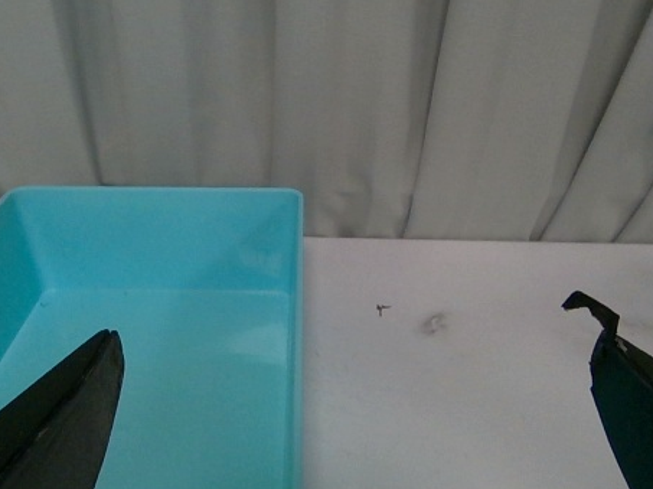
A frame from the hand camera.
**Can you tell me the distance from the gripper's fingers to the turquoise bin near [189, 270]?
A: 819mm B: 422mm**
B

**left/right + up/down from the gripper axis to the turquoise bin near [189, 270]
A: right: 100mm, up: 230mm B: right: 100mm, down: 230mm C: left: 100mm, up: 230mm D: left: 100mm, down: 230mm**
D

